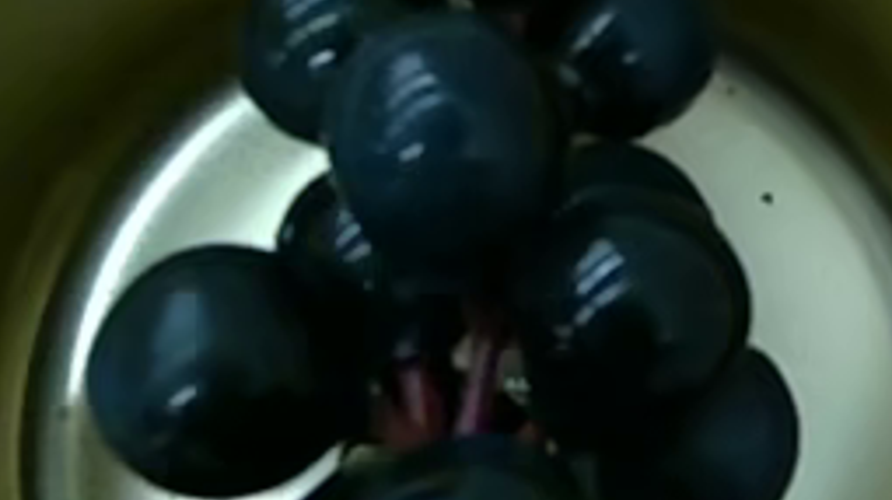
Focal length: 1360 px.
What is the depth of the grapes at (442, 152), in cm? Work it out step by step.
Real span ≈ 2.0 cm
Edge pixels: (442, 19), (442, 274)
Span in the image = 274 - 19 = 255 px
Depth = focal length * real span / span in the image = 1360 * 2.0 / 255 = 10.7 cm
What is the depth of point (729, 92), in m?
0.178
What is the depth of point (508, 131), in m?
0.105
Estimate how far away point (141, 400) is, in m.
0.107
